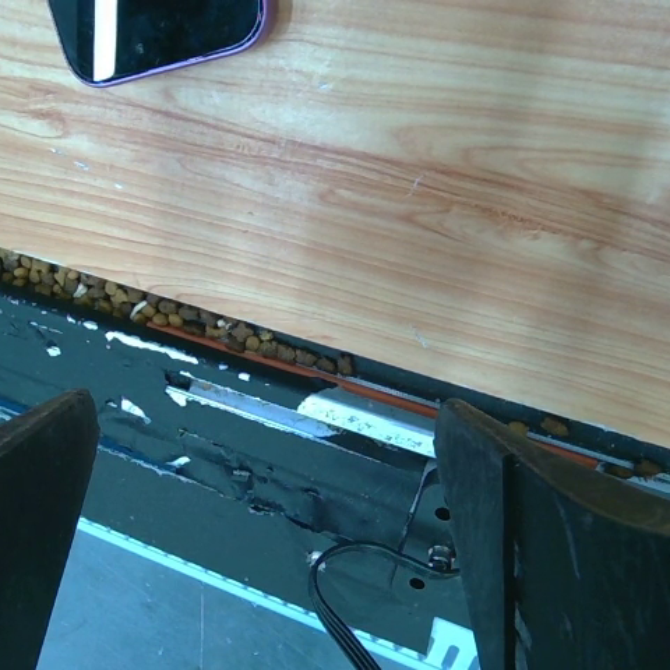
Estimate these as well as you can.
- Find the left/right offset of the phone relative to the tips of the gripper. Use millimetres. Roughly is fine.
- Left 43 mm.
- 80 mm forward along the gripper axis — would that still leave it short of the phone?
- Yes.
